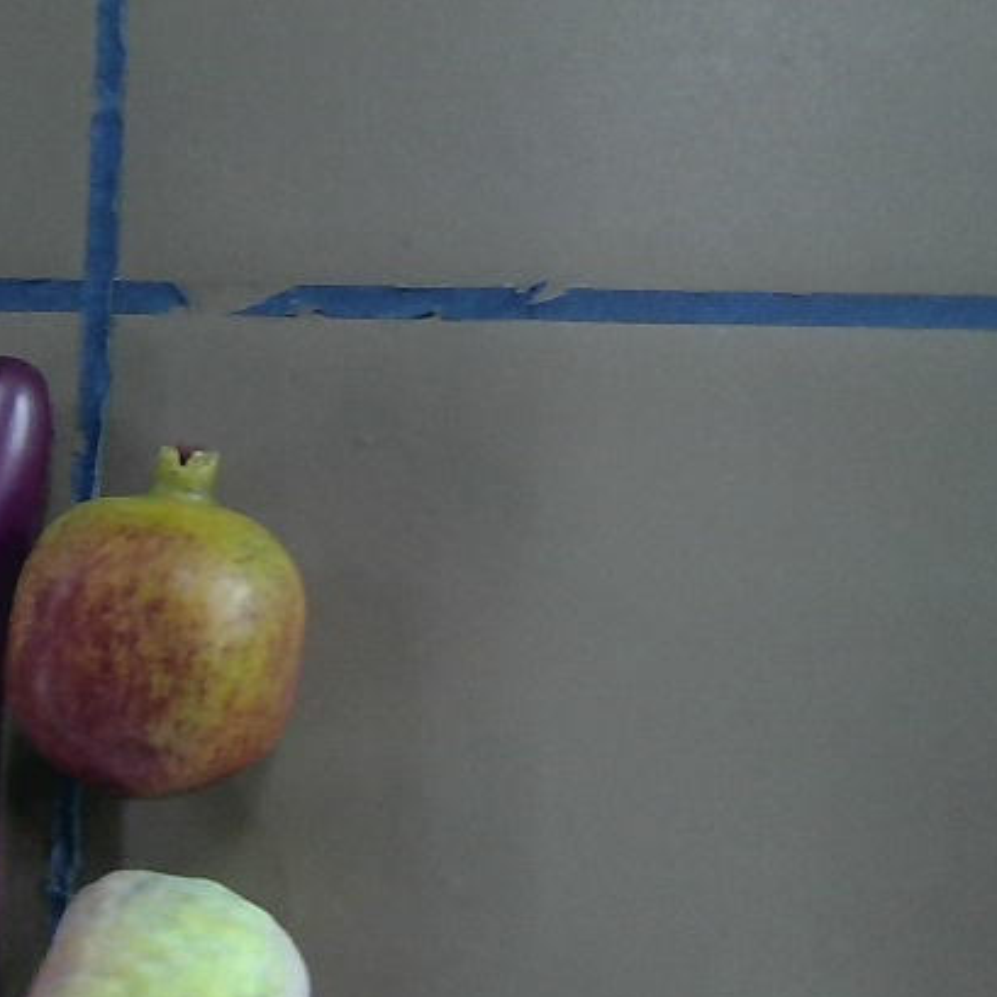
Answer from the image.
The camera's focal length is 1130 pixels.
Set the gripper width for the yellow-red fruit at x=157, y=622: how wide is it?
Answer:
75 mm.
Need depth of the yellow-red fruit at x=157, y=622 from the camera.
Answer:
255 mm.
